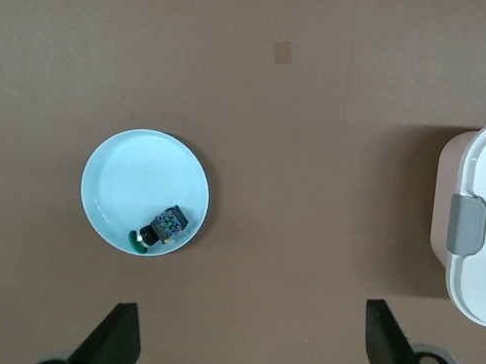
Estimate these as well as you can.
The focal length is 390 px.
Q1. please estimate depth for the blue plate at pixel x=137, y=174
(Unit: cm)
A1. 56.2 cm

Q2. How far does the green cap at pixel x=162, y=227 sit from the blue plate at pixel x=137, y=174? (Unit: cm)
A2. 8.7 cm

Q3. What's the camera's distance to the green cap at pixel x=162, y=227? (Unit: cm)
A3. 54.3 cm

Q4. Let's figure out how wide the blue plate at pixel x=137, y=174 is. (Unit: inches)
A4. 7.4 in

